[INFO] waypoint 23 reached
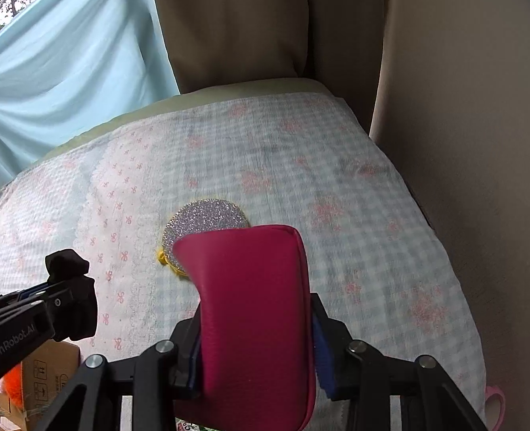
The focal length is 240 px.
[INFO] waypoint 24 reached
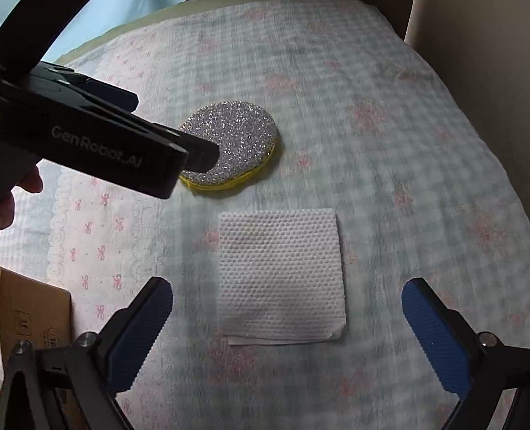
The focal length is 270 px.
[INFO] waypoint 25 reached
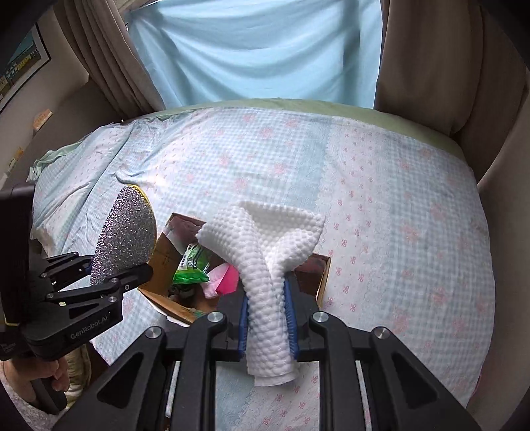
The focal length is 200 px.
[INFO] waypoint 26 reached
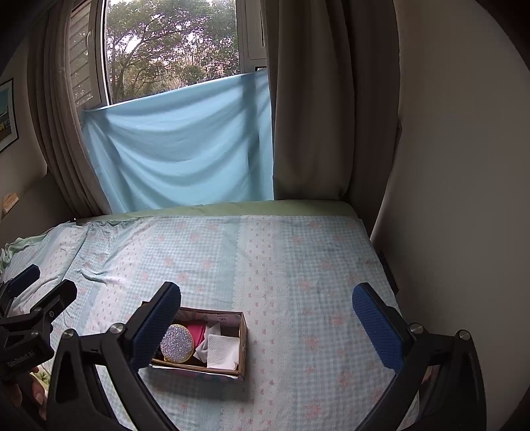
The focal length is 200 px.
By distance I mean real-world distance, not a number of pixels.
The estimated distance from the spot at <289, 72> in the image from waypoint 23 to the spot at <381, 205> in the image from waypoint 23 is 0.482 m.
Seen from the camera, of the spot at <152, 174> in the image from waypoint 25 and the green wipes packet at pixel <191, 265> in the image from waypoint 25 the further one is the spot at <152, 174> in the image from waypoint 25.
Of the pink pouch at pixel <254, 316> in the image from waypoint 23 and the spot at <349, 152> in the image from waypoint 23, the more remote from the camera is the spot at <349, 152> in the image from waypoint 23.
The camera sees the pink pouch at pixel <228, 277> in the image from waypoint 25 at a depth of 0.347 m.
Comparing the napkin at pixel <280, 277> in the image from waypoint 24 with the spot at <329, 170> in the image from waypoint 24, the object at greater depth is the spot at <329, 170> in the image from waypoint 24.
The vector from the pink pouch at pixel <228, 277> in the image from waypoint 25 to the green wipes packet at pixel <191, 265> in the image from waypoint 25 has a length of 0.080 m.
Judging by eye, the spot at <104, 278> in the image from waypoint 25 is 0.130 m from the camera.
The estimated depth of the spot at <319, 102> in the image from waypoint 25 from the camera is 0.635 m.
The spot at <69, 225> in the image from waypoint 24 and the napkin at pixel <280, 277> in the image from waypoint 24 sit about 0.258 m from each other.
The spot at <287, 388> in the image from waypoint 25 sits 0.285 m from the camera.
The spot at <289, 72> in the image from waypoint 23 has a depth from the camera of 0.583 m.
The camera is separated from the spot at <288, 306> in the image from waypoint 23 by 0.088 m.
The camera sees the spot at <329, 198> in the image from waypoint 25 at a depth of 0.449 m.
